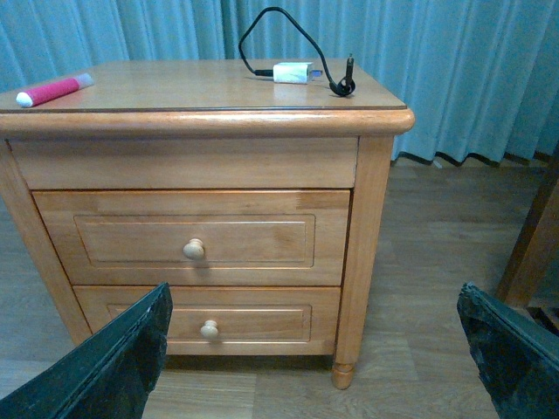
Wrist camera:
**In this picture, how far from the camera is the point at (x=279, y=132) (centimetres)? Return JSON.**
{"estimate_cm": 35.5}

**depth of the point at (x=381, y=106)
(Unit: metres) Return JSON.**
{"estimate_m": 0.350}

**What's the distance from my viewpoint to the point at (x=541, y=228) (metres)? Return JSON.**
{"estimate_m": 0.592}

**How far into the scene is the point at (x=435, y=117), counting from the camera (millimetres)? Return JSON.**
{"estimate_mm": 1428}

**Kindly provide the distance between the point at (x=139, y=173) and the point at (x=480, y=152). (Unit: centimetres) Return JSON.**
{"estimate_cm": 153.7}

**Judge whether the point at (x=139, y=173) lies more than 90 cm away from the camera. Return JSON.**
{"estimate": false}

